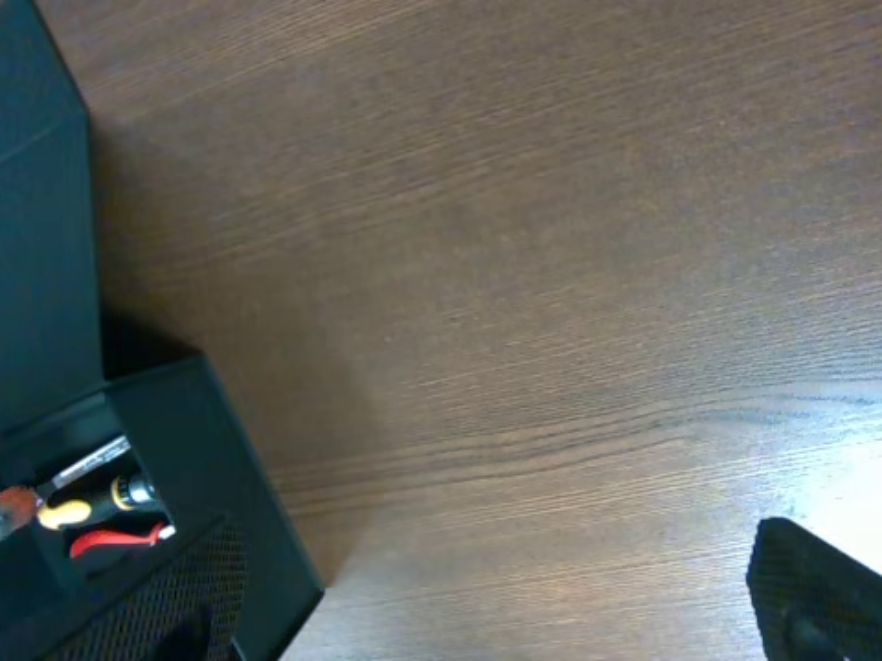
Prompt: Teleop check — nudging the hand 130 millimeters forward, would it still be short of the container located at (204, 441)? Return JSON.
Response: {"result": true}

Prompt: What distance is the screwdriver located at (89, 500) from the robot's fingertips? [mm] Return JSON.
Response: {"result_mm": 413}

Prompt: Please say if the container located at (204, 441) is on the left or right of the tool. Return JSON.
Response: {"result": "left"}

